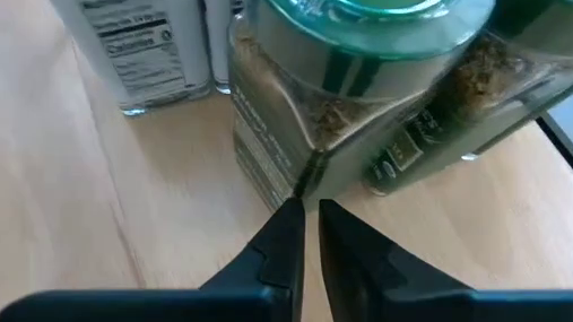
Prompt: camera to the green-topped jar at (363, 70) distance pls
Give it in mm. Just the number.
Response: 62

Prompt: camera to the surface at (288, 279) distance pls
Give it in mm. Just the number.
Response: 62

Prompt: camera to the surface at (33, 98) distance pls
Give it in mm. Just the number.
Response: 208

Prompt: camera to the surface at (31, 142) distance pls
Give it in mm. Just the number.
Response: 199

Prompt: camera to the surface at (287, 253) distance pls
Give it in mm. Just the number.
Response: 71

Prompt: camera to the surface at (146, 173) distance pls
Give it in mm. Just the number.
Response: 154

